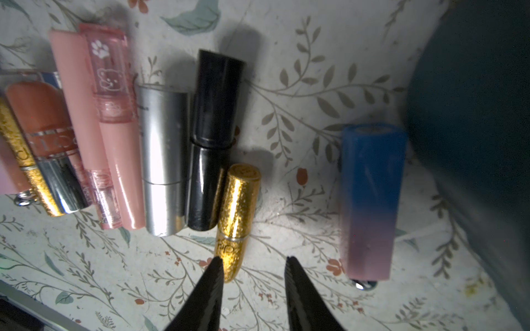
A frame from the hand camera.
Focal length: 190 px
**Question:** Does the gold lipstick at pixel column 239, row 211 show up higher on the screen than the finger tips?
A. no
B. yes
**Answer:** B

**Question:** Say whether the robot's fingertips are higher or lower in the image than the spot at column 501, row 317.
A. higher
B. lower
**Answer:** A

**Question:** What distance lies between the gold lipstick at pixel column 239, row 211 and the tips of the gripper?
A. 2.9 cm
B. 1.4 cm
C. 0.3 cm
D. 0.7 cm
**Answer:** A

